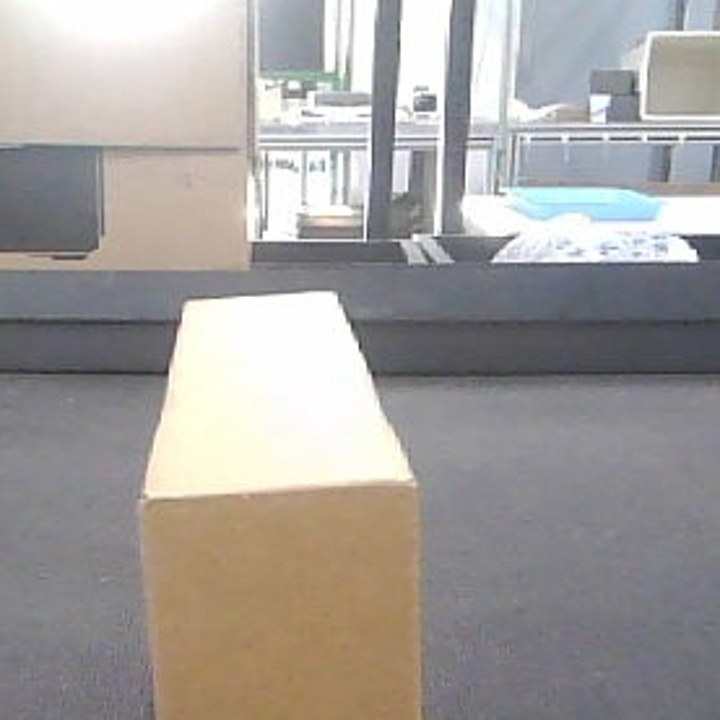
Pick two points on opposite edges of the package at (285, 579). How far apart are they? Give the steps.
Real size: about 5.4 cm
Edge pixels: (143, 590), (418, 569)
Size in pixels = sqrt((418 - 143)^2 + (590 - 569)^2) = 276 px
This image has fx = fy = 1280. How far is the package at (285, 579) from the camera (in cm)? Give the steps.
Depth = focal length * real size / size in pixels = 1280 * 5.4 / 276 = 25.0 cm
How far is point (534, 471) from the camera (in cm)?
74.7
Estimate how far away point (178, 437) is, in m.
0.280
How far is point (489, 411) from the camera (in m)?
0.875
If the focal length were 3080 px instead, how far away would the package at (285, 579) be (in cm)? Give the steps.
Depth = focal length * real size / size in pixels = 3080 * 5.4 / 276 = 60.3 cm
